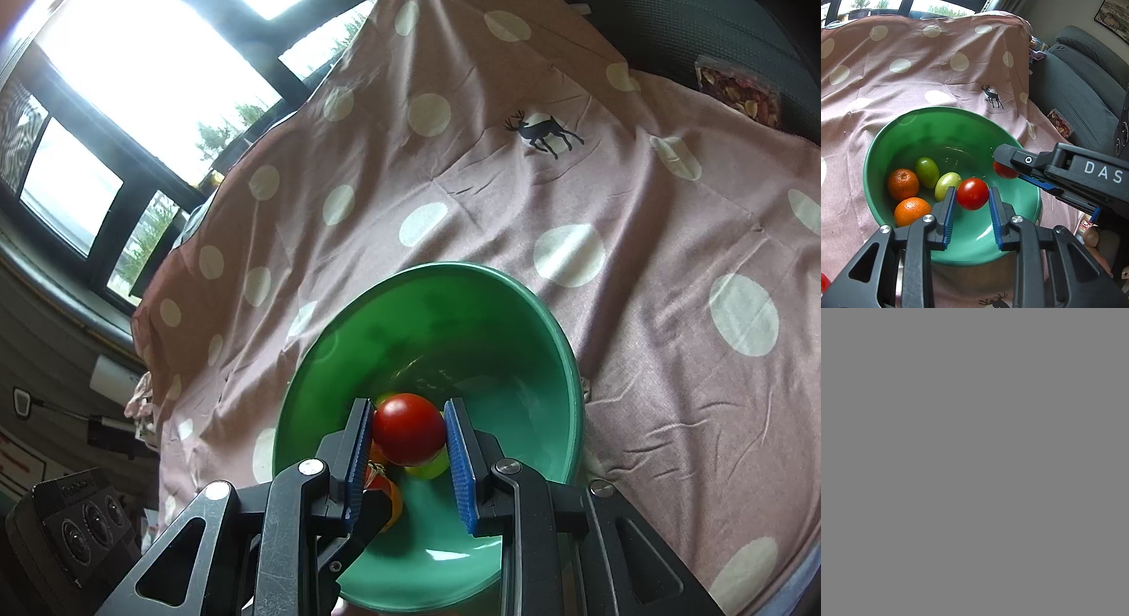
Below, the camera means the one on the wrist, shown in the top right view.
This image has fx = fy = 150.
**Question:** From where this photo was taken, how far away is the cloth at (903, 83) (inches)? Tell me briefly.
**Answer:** The cloth at (903, 83) lies at roughly 13 in from the camera.

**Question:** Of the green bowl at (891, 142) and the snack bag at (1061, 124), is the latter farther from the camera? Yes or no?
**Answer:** yes

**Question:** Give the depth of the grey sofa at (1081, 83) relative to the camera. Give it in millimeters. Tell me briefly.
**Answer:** The camera sees the grey sofa at (1081, 83) at a depth of 531 mm.

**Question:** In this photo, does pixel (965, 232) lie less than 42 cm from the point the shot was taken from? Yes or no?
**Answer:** yes

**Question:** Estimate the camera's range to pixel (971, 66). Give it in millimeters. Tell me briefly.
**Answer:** From the lens, pixel (971, 66) is about 440 mm away.

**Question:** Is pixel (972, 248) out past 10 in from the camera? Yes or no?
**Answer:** no

